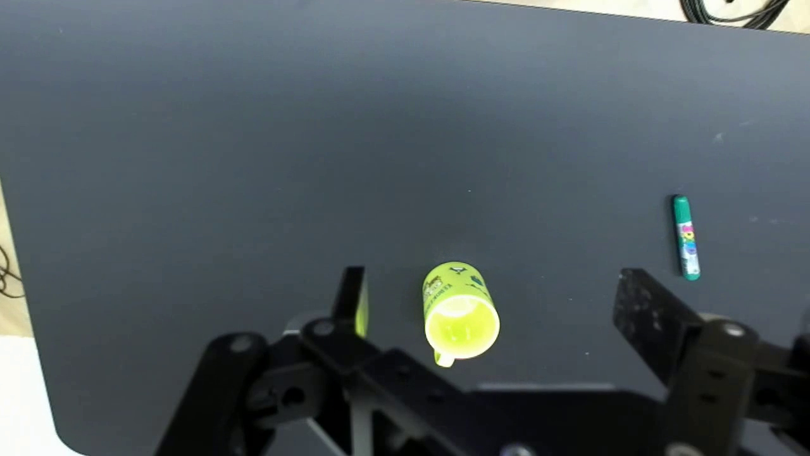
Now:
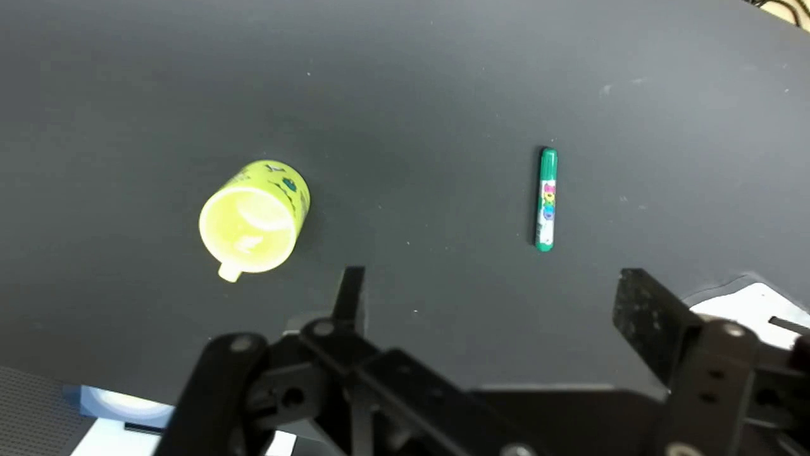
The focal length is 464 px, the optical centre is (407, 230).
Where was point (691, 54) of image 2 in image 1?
[789, 89]
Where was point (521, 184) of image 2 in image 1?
[659, 229]
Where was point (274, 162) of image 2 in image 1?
[453, 263]
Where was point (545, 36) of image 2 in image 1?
[656, 111]
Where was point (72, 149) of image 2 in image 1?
[300, 290]
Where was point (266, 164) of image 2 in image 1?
[449, 268]
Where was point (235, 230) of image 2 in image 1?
[443, 326]
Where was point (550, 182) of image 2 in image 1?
[687, 223]
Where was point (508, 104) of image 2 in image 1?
[635, 170]
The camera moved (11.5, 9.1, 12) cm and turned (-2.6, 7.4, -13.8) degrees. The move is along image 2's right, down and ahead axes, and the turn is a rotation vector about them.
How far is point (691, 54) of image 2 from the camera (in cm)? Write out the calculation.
Same point in image 1: (789, 89)
Lens distortion: small
With the camera's turn undone = (789, 89) rotated by (2.6, -7.4, 13.8) degrees = (723, 161)
Disparity in y = 161 − 54 = 107 px
Pixels from centre = 161 − 230 = -69 px
Depth = (focal length × move down − pixels from centre × move ahead) / disparity = (464 × 9.1 − (-69) × 12) / 107 = (4222.4 − (-828)) / 107 = 5050.4 / 107 = 47.2 cm
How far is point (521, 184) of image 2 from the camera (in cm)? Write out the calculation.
Same point in image 1: (659, 229)
Lens distortion: small
With the camera's turn undone = (659, 229) rotated by (2.6, -7.4, 13.8) degrees = (582, 258)
Disparity in y = 258 − 184 = 74 px
Pixels from centre = 258 − 230 = 28 px
Depth = (focal length × move down − pixels from centre × move ahead) / disparity = (464 × 9.1 − 28 × 12) / 74 = (4222.4 − 336) / 74 = 3886.4 / 74 = 52.5 cm
